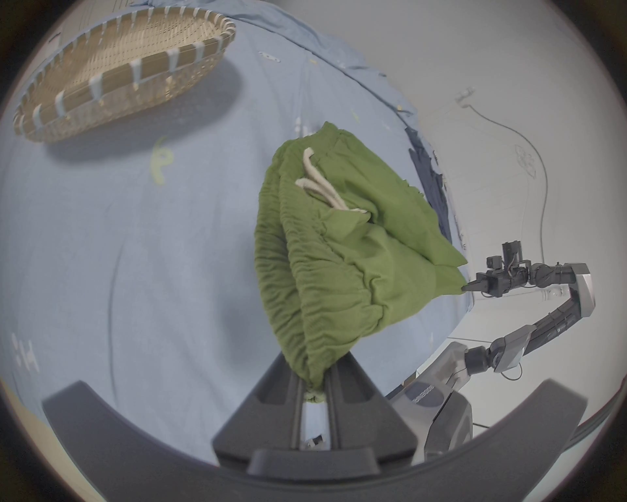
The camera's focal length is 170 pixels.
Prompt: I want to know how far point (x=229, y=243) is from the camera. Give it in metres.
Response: 0.129 meters.

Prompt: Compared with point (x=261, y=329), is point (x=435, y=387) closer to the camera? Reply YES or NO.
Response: NO.

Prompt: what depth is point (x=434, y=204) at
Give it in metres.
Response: 0.511 meters.

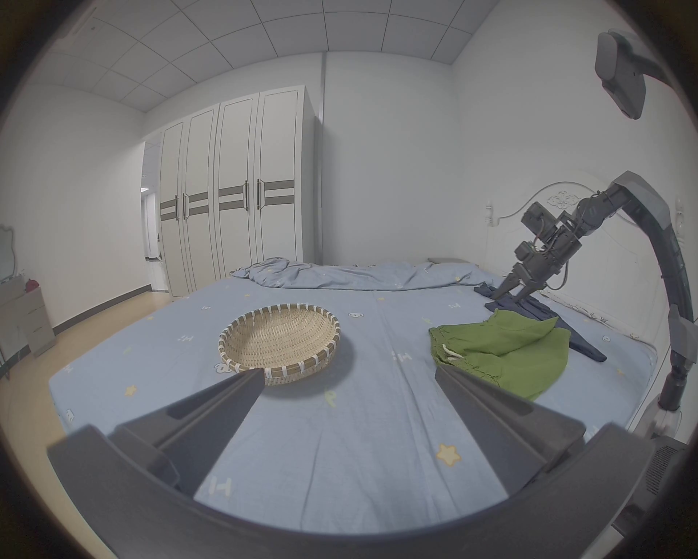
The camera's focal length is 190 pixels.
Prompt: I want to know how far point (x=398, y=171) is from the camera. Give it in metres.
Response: 1.713 meters.

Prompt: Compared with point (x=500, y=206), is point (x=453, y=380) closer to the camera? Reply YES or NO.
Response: YES.

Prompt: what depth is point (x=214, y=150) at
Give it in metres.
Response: 1.176 meters.

